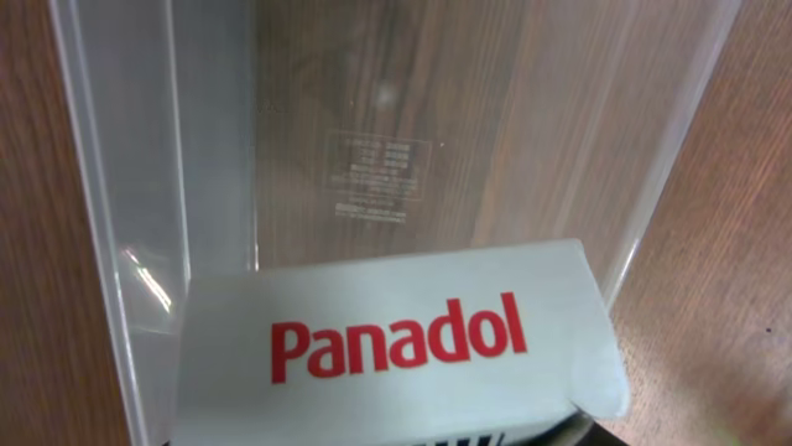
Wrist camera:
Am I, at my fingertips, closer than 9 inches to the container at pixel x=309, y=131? Yes
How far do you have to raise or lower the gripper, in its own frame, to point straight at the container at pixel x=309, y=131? 1.1 inches up
